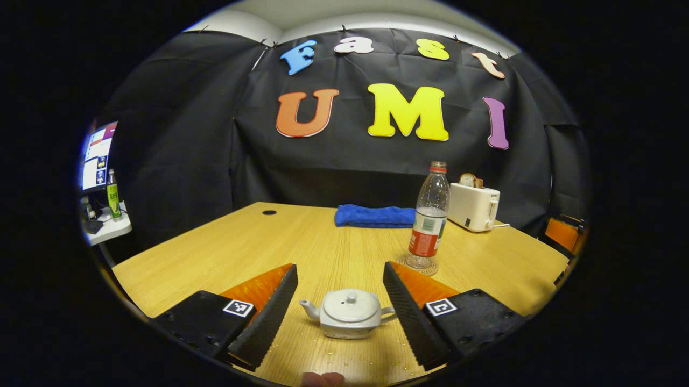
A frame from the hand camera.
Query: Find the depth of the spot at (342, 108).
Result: Approximately 65.4 centimetres.
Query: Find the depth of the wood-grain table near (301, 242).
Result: Approximately 37.0 centimetres.
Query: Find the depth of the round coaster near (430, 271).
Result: Approximately 25.5 centimetres.
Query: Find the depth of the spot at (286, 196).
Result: Approximately 72.7 centimetres.
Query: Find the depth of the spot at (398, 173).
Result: Approximately 63.5 centimetres.
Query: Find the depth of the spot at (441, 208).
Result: Approximately 25.0 centimetres.
